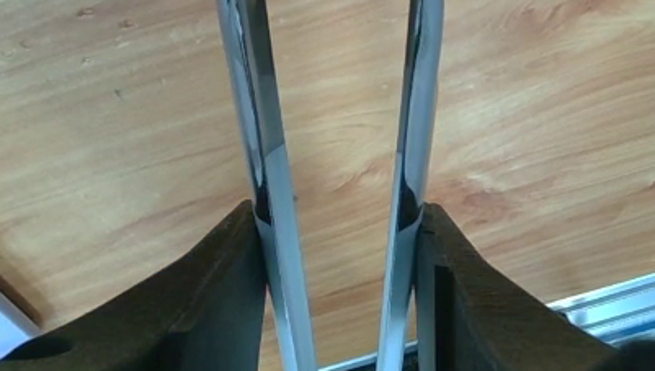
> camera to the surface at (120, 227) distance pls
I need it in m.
0.279 meters
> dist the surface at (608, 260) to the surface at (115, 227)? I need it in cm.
23.4 centimeters
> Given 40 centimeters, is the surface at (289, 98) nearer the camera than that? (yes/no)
yes
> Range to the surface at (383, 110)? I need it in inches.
9.6 inches
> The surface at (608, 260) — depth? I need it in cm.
34.7 centimeters
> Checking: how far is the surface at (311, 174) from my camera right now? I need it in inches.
10.5 inches
